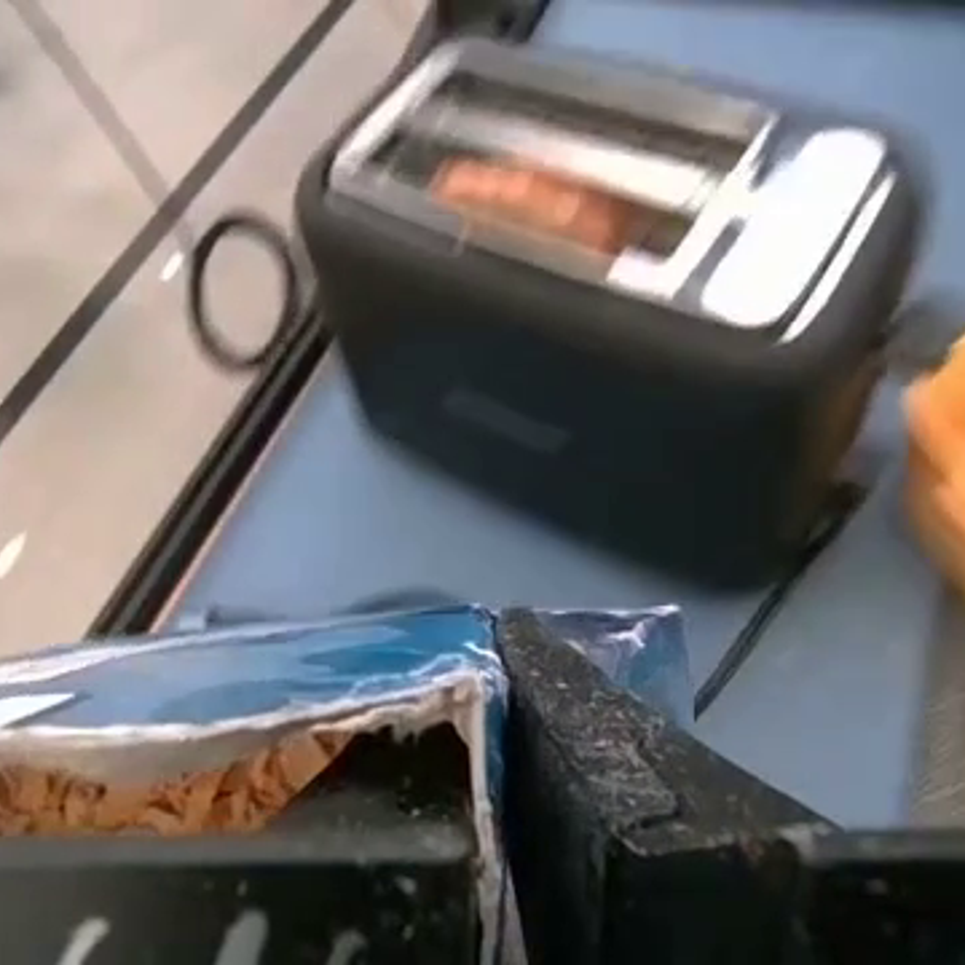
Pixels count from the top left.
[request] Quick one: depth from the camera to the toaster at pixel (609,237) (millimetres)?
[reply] Roughly 309 millimetres.
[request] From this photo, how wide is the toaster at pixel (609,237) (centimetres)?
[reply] It's about 24.0 centimetres across.
